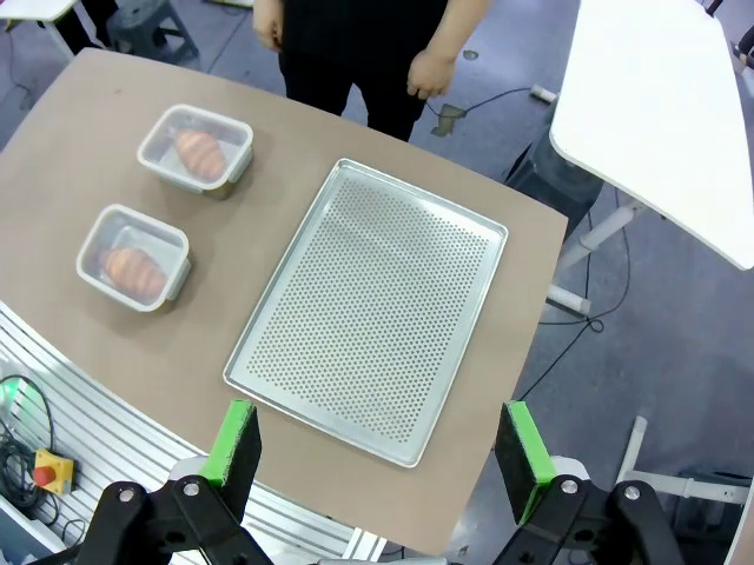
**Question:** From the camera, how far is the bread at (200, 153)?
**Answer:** 69.1cm

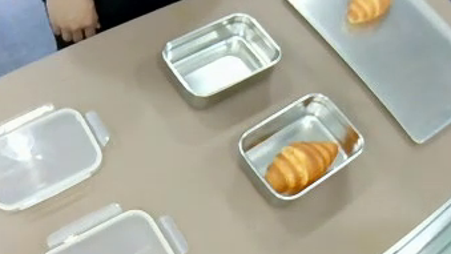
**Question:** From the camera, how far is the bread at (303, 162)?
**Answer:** 70.9cm

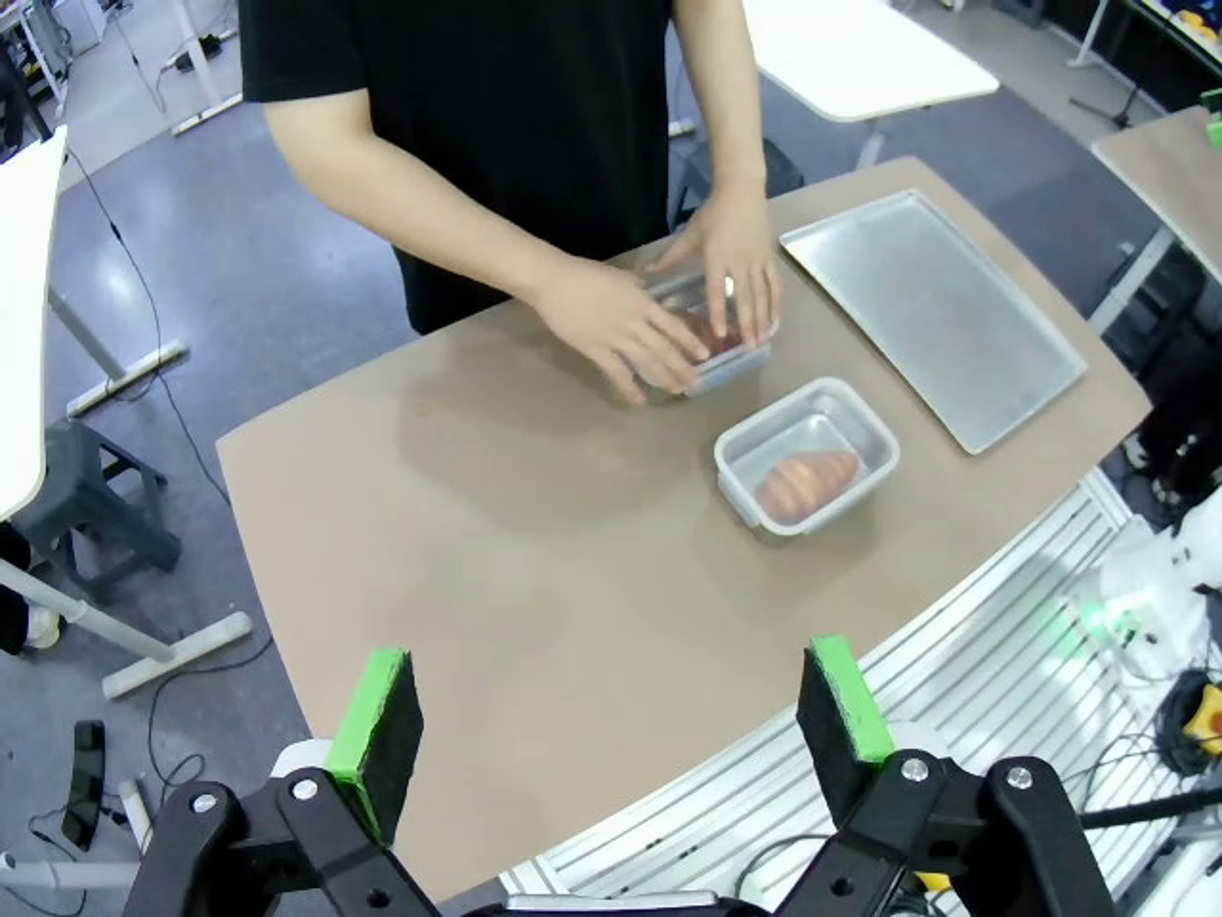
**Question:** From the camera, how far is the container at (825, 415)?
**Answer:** 78.6cm

